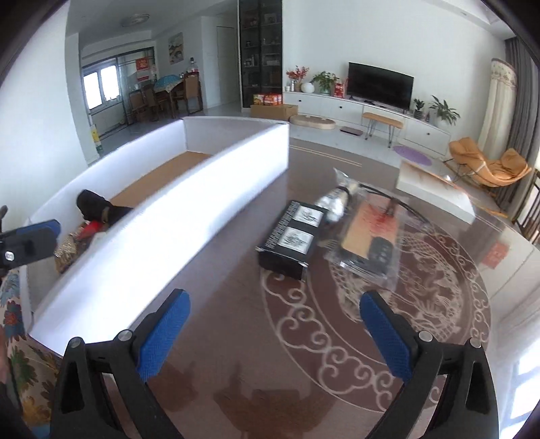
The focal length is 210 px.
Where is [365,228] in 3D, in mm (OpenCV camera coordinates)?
(126, -5, 265)

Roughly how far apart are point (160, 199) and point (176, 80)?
4.40 meters

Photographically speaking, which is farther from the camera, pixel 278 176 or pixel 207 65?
pixel 207 65

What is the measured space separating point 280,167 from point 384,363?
36.2 centimetres

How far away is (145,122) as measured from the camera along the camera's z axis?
11.458 ft

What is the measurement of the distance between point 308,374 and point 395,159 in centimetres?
219.3

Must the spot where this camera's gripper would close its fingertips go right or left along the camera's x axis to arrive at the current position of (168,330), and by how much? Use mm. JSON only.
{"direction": "left", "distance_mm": 51}

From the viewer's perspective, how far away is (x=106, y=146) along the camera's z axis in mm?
2644

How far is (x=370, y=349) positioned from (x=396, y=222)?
195mm

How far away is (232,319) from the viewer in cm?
19.0

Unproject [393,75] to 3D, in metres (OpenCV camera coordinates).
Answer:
(1.508, -1.972, 1.720)

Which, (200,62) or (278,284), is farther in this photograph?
(200,62)

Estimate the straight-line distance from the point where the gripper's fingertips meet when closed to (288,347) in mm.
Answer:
81

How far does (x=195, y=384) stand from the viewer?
0.14 metres

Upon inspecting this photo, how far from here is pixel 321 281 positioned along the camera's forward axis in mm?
221

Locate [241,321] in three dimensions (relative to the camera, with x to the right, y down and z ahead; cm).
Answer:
(-3.1, 8.7, 18.9)

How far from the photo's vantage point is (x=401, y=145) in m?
2.12

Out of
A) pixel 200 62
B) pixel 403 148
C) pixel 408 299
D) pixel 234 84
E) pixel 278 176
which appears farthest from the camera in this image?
pixel 234 84

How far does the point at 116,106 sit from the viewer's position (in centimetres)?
317.0

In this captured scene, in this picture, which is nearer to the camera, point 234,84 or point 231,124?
point 231,124

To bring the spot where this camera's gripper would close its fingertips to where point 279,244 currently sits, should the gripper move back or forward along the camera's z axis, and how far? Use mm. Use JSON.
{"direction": "forward", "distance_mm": 86}

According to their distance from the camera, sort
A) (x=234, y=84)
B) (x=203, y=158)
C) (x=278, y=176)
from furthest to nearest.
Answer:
(x=234, y=84), (x=203, y=158), (x=278, y=176)

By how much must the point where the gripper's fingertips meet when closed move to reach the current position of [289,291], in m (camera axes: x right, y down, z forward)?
(0.016, 0.027, 0.084)

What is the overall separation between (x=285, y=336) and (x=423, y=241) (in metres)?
0.25

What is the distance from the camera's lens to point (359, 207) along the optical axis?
1.019ft

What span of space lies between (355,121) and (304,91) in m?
0.86

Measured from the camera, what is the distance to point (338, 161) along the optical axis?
44.7 centimetres
